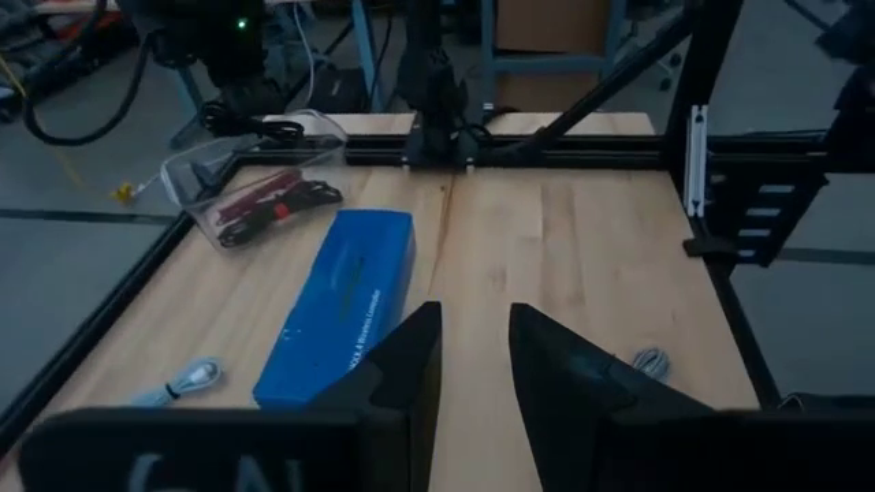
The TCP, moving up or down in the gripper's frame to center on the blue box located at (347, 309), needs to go 83 mm down.
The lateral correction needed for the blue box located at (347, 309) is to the left.
